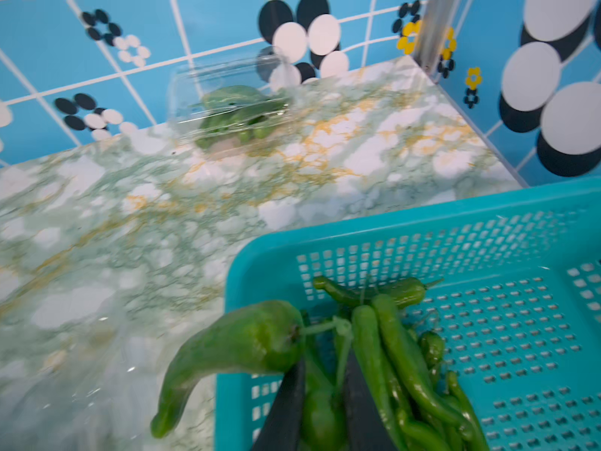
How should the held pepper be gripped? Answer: Gently, to avoid crushing it.
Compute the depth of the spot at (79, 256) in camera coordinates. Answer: About 0.323 meters.
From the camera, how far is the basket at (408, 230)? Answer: About 0.193 meters.
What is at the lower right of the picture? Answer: A teal plastic basket.
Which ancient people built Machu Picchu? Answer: The Inca built Machu Picchu in the 15th century.
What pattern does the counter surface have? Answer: It has a marble-like pattern of pale patches with green-grey and yellowish veins.
